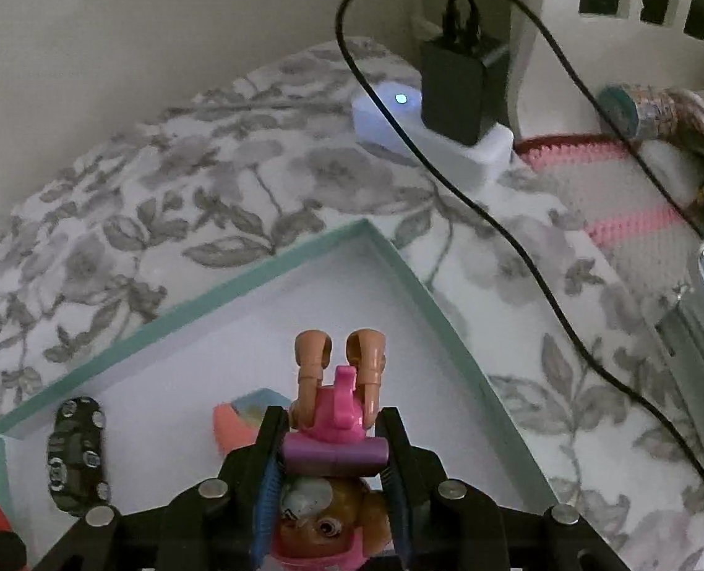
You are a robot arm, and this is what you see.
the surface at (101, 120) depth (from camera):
14.9 in
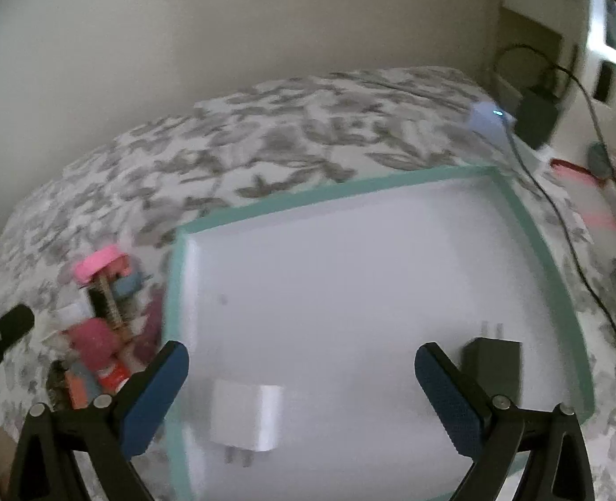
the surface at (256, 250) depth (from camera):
8.9 in
